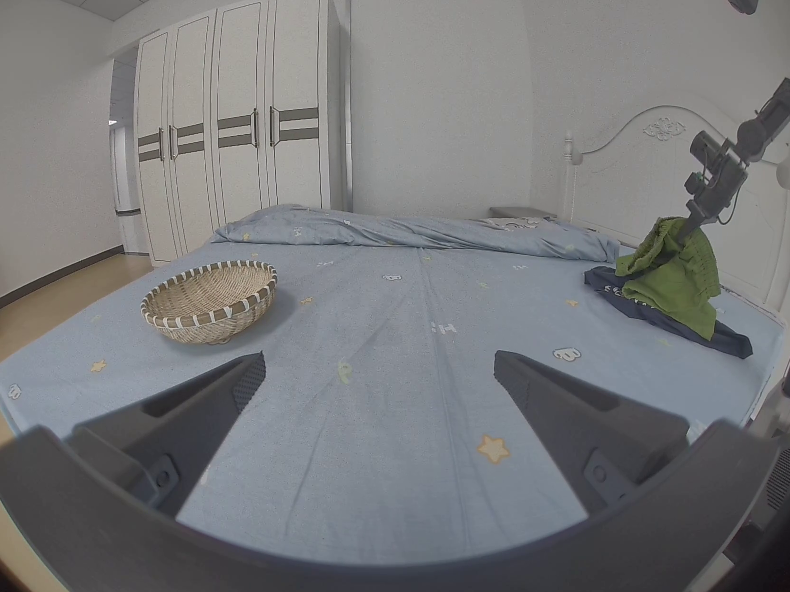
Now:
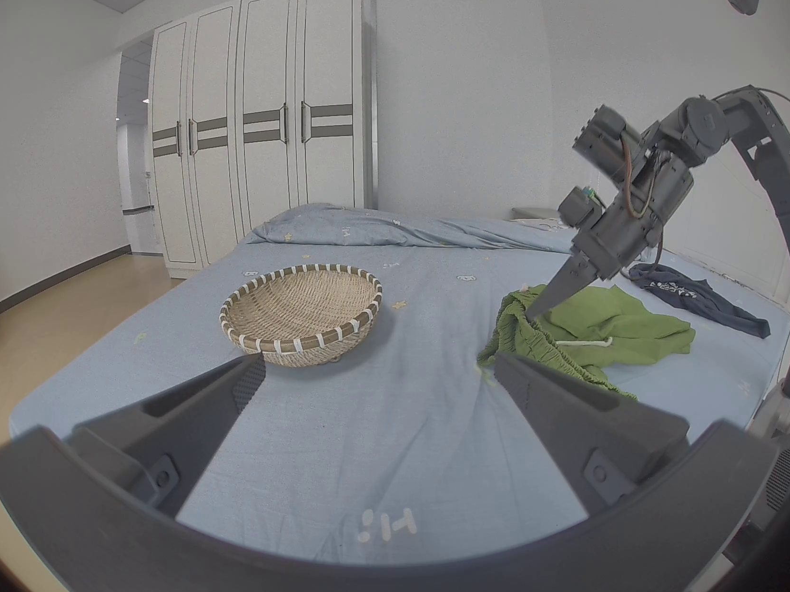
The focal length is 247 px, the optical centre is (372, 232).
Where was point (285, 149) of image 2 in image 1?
[256, 153]
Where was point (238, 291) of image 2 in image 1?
[167, 281]
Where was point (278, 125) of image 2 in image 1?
[250, 130]
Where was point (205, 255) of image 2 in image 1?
[186, 254]
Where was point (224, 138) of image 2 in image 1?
[201, 143]
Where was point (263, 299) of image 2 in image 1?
[192, 290]
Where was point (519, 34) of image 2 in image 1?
[497, 31]
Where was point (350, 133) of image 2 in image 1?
[316, 135]
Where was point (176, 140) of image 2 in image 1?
[158, 145]
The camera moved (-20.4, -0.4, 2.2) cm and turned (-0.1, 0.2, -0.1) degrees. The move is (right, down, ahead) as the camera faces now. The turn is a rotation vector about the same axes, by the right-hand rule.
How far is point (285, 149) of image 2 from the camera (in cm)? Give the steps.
In image 1: (256, 153)
Lens distortion: too large to triangulate
Depth ≈ 136.2 cm
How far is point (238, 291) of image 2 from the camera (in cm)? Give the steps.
In image 1: (167, 281)
Lens distortion: too large to triangulate
Depth ≈ 41.7 cm
